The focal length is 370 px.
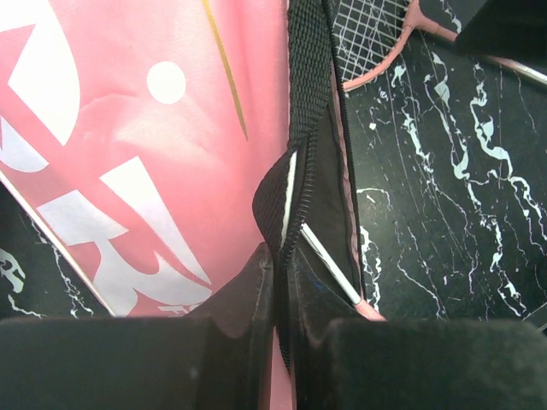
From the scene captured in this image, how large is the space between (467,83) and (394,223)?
0.499ft

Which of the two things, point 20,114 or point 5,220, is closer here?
point 20,114

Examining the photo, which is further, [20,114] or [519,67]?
[519,67]

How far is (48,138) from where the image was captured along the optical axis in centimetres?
19.9

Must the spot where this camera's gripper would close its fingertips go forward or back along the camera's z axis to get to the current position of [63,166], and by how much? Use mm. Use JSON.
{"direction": "forward", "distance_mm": 52}

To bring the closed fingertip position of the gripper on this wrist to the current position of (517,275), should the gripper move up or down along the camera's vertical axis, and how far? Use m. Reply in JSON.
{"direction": "down", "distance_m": 0.054}

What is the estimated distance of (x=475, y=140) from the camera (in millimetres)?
352

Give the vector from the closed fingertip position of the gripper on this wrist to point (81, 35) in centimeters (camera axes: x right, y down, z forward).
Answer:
(-10.1, -10.6, 4.4)

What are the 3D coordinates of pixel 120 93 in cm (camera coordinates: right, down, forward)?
(-8.1, -5.9, 19.9)

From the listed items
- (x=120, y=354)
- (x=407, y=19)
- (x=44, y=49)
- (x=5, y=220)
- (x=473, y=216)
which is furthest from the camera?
(x=473, y=216)

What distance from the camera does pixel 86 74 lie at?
0.20 m

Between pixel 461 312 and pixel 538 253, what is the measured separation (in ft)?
0.35

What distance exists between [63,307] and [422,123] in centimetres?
34.0

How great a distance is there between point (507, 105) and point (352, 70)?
0.550 feet

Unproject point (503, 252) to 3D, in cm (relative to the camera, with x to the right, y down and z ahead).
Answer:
(23.5, 4.8, 36.8)

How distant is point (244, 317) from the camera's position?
0.08 m

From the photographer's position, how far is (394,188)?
337 mm

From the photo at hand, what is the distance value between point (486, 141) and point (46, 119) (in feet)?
1.20

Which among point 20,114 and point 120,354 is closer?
point 120,354

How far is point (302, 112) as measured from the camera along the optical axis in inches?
4.52

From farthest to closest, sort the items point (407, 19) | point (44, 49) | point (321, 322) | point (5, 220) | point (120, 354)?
point (407, 19) > point (5, 220) > point (44, 49) > point (321, 322) > point (120, 354)

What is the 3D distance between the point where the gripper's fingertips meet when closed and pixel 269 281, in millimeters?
46

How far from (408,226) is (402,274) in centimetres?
4.5

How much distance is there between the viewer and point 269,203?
125mm

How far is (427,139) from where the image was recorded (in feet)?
1.12

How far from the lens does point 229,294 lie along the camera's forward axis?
0.09 m

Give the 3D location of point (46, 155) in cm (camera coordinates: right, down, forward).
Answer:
(-12.1, -2.6, 20.0)
